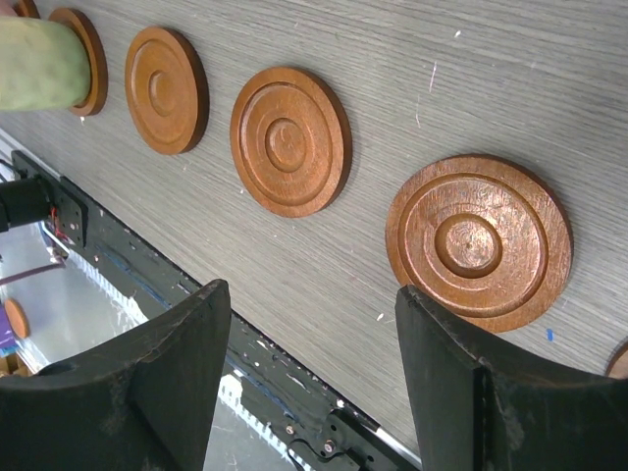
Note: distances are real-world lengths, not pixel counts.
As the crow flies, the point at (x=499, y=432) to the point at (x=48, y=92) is 49.3 cm.
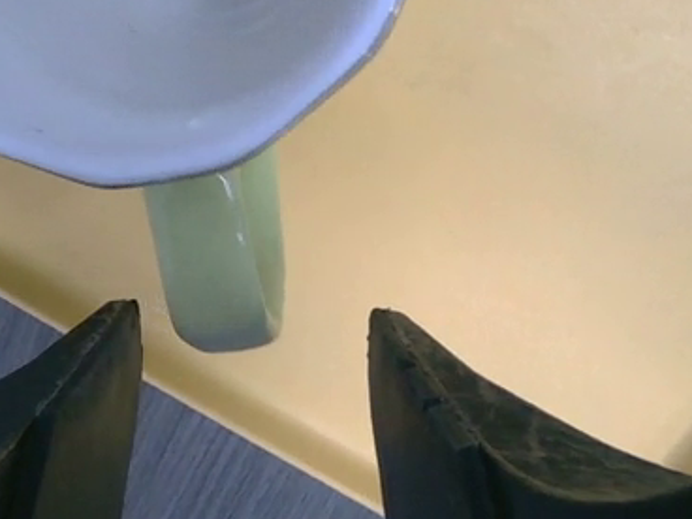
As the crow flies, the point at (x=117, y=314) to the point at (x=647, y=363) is 16.4 cm.
